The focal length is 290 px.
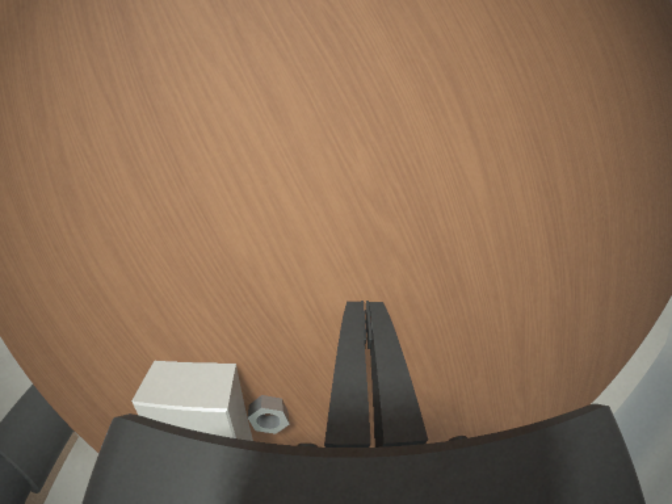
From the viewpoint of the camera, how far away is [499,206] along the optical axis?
0.133 meters

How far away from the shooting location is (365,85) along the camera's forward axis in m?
0.107

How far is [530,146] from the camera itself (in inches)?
5.02

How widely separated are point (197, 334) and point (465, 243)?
0.448 ft

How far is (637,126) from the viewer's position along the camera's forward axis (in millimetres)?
143

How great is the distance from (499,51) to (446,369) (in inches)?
7.19

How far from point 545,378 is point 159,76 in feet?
1.066

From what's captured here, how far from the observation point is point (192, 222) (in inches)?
4.31

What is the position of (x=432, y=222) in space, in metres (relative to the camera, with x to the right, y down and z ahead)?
(0.044, -0.014, 0.128)

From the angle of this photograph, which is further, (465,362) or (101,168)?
(465,362)

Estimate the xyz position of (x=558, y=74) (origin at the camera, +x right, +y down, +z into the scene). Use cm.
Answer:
(13.9, -11.1, 11.9)

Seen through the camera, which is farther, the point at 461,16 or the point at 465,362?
the point at 465,362

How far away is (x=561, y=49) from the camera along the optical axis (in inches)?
4.51

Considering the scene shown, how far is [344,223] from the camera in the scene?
121 millimetres

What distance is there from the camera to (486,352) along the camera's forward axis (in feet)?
0.519

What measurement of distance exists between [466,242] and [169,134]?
0.472 ft

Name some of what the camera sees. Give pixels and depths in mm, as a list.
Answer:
- nut [265,420]: 137 mm
- block [194,398]: 101 mm
